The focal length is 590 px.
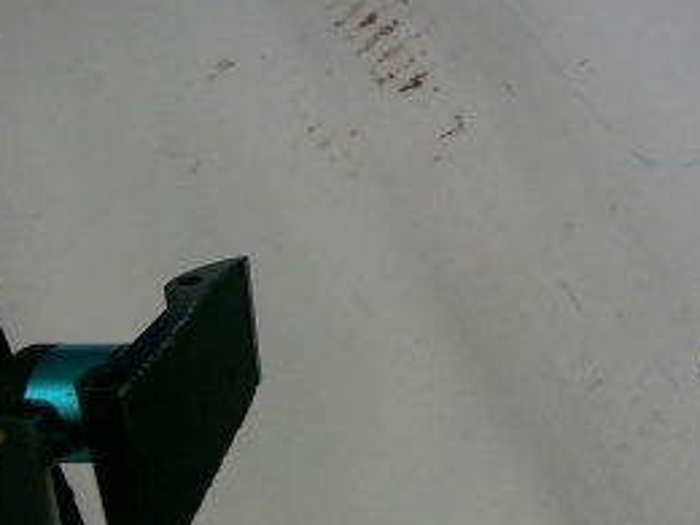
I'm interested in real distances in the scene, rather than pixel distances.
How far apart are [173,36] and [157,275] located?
135mm

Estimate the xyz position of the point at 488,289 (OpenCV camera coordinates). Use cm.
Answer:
(6.3, 1.2, 26.0)

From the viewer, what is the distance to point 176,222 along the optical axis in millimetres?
303

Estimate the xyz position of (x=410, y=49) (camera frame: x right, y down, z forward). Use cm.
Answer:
(3.2, -10.9, 29.7)

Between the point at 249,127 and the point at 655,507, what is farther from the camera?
the point at 249,127

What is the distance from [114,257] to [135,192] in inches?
1.36

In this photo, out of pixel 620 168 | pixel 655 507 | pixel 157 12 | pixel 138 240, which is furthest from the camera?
pixel 157 12

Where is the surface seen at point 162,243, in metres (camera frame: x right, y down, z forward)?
(-0.091, -0.009, 0.302)

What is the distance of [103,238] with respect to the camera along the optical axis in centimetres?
31.0

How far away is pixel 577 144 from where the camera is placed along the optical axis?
0.873ft

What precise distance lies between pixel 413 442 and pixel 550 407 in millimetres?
61

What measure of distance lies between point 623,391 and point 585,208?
8.3 centimetres

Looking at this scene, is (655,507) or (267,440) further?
(267,440)

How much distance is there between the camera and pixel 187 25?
332 mm

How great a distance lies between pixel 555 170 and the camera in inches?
10.45

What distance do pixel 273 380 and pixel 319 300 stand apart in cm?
4.2

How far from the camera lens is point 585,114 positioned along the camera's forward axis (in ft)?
0.882

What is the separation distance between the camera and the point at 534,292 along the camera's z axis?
0.836ft

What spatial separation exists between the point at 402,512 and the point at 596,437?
87 millimetres

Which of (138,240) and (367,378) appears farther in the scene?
(138,240)

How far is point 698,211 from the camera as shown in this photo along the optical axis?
0.247 m

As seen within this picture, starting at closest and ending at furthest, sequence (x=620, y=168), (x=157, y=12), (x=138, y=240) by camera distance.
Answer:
(x=620, y=168) → (x=138, y=240) → (x=157, y=12)

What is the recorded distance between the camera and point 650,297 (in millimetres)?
243
